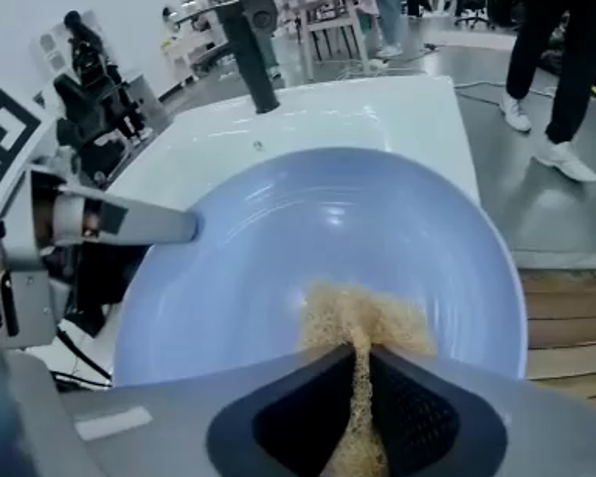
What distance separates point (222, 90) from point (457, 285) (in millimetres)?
3266

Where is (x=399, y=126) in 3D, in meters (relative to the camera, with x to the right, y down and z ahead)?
(0.112, -0.131, 0.236)

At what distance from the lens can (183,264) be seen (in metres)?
0.194

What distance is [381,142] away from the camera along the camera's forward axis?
232mm

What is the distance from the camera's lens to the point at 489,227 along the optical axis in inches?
3.76

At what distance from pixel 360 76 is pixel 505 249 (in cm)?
191.1

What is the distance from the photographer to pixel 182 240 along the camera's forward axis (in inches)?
7.49

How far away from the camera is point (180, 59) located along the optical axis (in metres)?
3.459

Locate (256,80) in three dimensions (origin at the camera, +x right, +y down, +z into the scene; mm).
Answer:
(-76, -246, 338)

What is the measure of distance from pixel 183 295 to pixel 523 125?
1.480m

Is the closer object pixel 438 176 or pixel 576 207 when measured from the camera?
pixel 438 176

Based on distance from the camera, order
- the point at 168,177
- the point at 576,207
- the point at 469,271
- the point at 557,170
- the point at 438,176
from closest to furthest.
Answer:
1. the point at 469,271
2. the point at 438,176
3. the point at 168,177
4. the point at 576,207
5. the point at 557,170

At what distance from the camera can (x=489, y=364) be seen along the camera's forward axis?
0.239 ft

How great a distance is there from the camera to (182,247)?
0.646ft

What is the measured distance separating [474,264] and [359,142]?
19.5 centimetres

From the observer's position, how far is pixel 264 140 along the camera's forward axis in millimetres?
326

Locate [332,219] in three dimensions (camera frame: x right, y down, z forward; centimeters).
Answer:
(2.7, -1.5, 18.0)

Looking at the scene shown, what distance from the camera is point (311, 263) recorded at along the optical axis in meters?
0.172

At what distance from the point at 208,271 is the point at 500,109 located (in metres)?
1.563

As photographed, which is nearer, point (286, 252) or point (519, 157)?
point (286, 252)

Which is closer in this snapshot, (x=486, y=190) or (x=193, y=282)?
(x=193, y=282)

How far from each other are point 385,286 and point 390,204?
0.190 ft

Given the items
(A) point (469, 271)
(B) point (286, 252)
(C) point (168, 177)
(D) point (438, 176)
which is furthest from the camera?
(C) point (168, 177)
